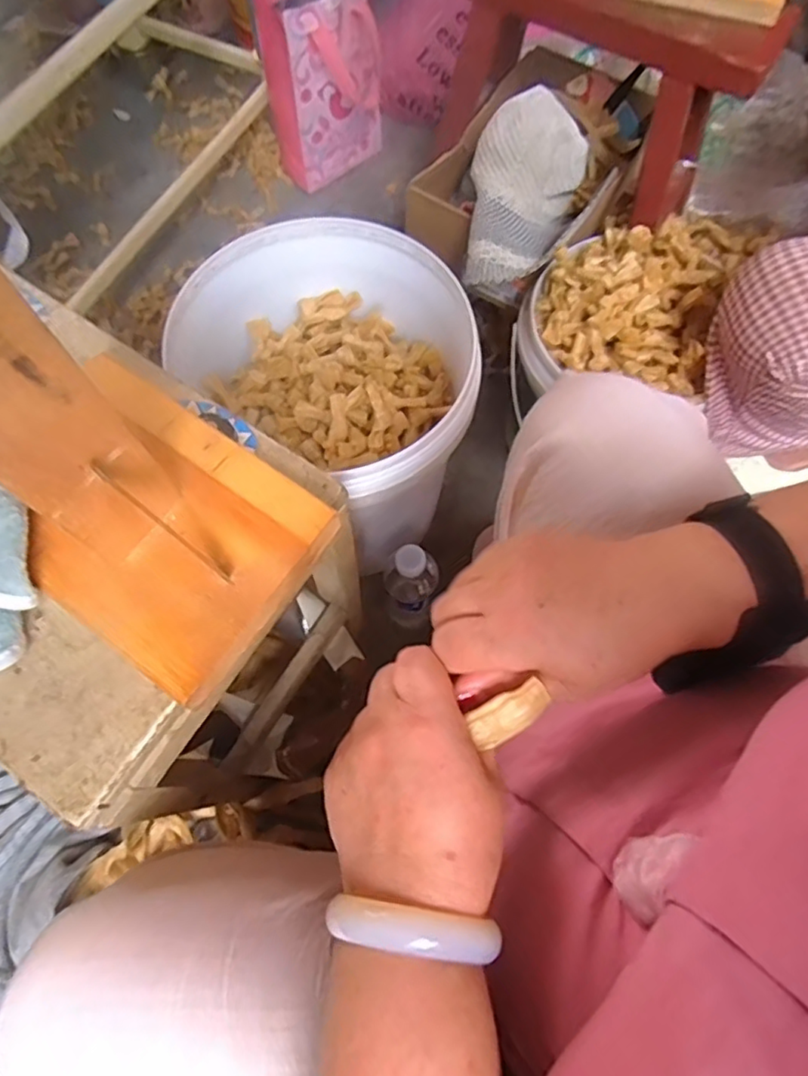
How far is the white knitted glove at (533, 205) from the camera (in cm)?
71.8
